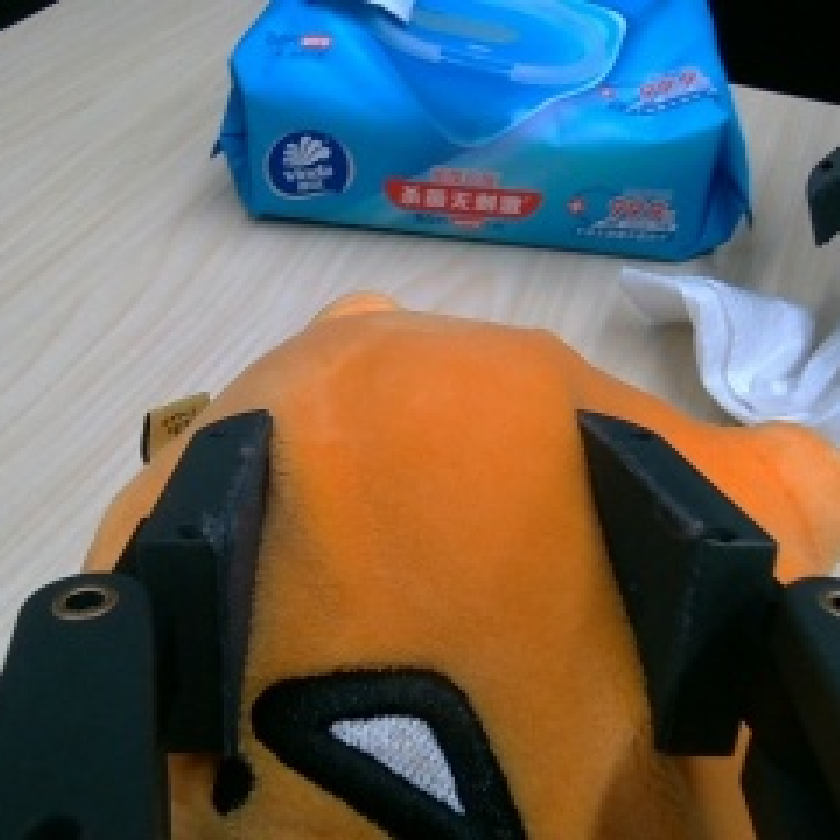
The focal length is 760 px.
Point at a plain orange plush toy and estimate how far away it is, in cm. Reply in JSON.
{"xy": [442, 722], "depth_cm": 7.7}
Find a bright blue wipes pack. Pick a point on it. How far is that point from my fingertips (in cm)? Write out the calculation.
Where the fingertips would meet: pixel (387, 387), depth ≈ 10.8 cm
Bright blue wipes pack: pixel (505, 120), depth ≈ 27.4 cm
Forward = object depth - fingertip depth = 27.4 - 10.8 = 16.6 cm
Right of the fingertips ≈ 5.0 cm
Down from the fingertips ≈ -10.4 cm
Distance = √(forward² + right² + down²) = √(16.6² + 5.0² + (-10.4)²) = 20.2 cm
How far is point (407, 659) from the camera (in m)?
0.082
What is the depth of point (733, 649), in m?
0.073
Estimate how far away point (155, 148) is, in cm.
37.2
